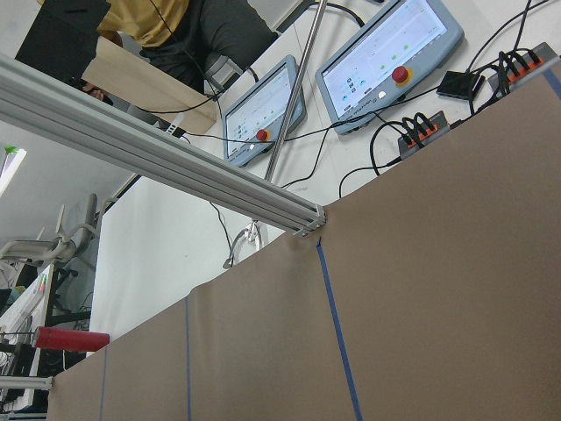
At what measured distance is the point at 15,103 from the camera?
15.92 inches

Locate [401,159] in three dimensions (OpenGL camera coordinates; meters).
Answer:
(0.216, 0.090, -0.732)

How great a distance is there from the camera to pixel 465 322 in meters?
0.492

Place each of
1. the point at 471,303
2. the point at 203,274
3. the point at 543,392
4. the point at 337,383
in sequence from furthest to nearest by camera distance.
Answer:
1. the point at 203,274
2. the point at 337,383
3. the point at 471,303
4. the point at 543,392

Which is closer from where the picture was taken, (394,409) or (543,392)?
(543,392)

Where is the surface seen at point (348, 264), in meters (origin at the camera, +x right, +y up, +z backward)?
(0.105, -0.087, -0.640)

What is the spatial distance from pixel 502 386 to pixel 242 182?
0.398 m

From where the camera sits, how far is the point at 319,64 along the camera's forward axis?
1.010 meters

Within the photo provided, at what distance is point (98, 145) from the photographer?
465 mm

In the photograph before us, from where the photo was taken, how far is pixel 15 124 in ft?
1.390

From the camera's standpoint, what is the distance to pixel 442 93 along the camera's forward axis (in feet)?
2.369

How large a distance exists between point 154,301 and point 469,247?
99.1 cm

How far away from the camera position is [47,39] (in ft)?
3.304

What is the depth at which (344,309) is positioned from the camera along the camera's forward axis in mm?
620

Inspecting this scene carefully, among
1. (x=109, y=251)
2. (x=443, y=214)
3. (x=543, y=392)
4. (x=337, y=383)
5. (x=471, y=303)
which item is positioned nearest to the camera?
(x=543, y=392)

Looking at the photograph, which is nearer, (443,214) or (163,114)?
(443,214)

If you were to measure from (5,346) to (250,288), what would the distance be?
70.95 inches

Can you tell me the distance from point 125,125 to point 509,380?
511 mm

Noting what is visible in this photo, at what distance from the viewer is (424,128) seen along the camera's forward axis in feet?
2.304

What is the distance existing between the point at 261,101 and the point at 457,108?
0.551 metres

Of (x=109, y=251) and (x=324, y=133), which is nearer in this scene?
(x=324, y=133)

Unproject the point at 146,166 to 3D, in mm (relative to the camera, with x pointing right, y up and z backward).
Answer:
(-168, 54, -506)

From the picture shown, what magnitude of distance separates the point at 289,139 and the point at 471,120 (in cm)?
49.8
